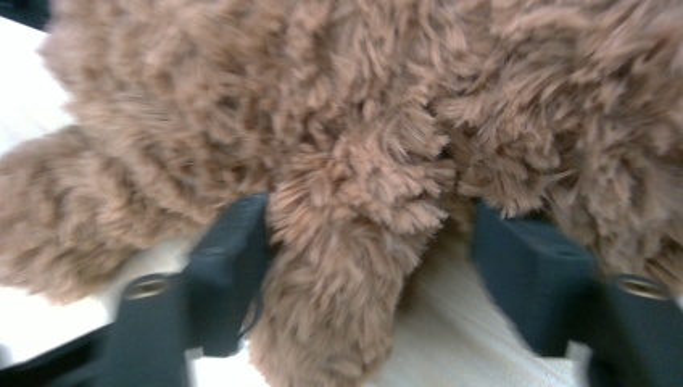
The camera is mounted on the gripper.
Q: distance between pixel (276, 144) and pixel (132, 268) (cm)?
Answer: I'd say 13.4 cm.
Quick one: pixel (41, 134) nearer the lens than pixel (369, 370)? (Y/N)
Answer: N
how far is it pixel (384, 226) to pixel (369, 370)
(Unit: cm)
Answer: About 4.6 cm apart.
Along the viewing direction, how far away is pixel (326, 191) (cm)?
Answer: 9.2 cm or so.
Which of pixel (132, 268) and pixel (276, 144) is at the greater distance from the camera?
Answer: My answer is pixel (132, 268).
